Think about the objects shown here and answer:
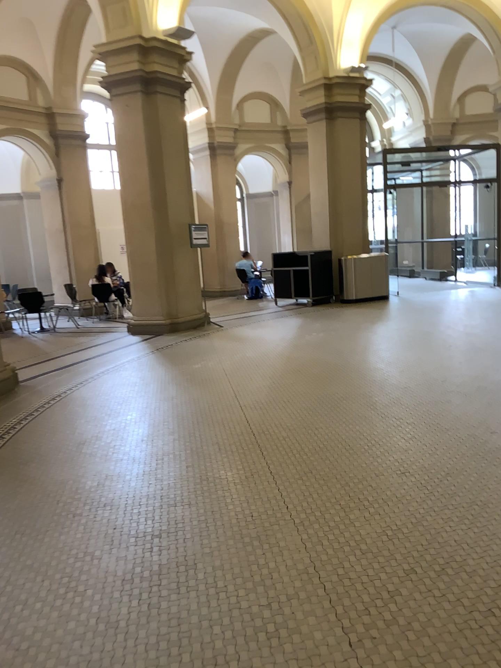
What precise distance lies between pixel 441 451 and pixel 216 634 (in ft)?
6.70

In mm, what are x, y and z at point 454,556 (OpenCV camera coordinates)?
(876, 968, 2402)

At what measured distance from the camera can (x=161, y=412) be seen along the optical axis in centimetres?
475

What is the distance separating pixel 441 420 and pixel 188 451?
1881 mm

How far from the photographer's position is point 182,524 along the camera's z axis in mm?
2840

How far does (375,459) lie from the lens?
3.48 m

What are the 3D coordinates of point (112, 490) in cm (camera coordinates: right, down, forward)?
(-83, 94, 331)

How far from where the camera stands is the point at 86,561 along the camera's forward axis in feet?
8.43

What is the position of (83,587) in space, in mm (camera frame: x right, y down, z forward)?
(-717, 1088, 2369)

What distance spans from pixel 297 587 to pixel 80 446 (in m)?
2.35

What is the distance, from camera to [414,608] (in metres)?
2.09

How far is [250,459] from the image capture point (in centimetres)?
363

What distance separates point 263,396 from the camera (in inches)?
196

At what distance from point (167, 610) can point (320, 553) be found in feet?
2.37

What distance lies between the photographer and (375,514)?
2805mm

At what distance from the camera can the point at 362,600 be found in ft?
7.07
